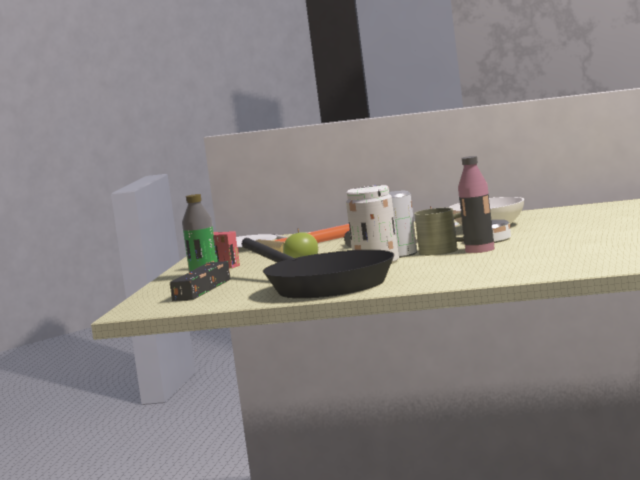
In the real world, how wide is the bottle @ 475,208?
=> About 0.2 ft.
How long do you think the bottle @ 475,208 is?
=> That's around 0.6 ft.
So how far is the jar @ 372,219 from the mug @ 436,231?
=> ~0.5 ft
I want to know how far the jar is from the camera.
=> The jar sits about 11.4 ft away.
